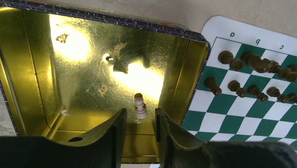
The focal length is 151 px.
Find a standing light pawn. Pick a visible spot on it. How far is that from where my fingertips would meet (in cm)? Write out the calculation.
Where the fingertips would meet: at (142, 111), depth ≈ 14.8 cm
Standing light pawn: at (140, 107), depth ≈ 20.0 cm
Ahead = object depth − fingertip depth = 20.0 − 14.8 = 5.2 cm
Right of the fingertips ≈ -0.5 cm
Down from the fingertips ≈ 0.4 cm
Straight-line distance = √(ahead² + right² + down²) = √(5.2² + (-0.5)² + 0.4²) = 5.2 cm
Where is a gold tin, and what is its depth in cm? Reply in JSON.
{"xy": [42, 70], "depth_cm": 16.9}
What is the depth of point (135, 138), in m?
0.23
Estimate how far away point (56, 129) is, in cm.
21.4
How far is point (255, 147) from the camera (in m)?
0.03
